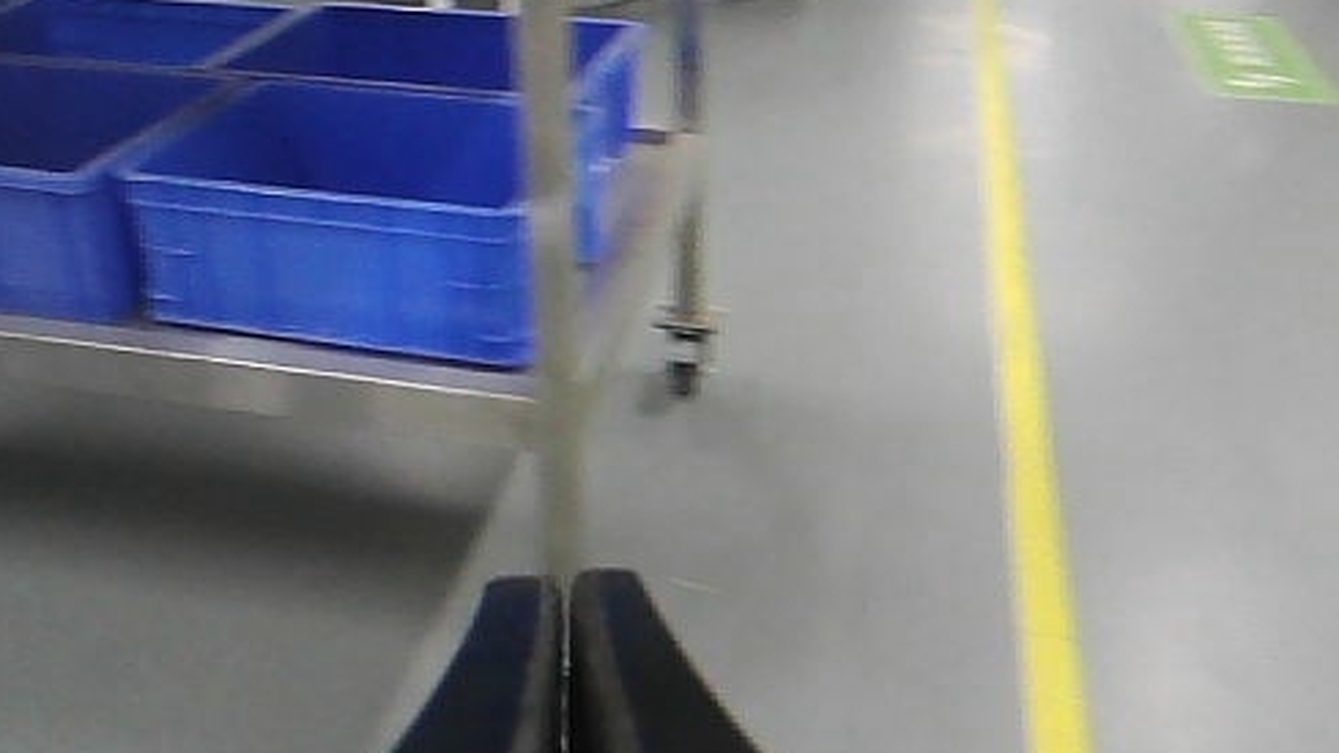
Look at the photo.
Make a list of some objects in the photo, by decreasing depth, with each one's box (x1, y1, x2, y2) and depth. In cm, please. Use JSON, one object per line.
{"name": "blue plastic bin", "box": [227, 5, 646, 263], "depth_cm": 184.7}
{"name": "blue plastic bin", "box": [126, 82, 534, 367], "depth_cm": 127.0}

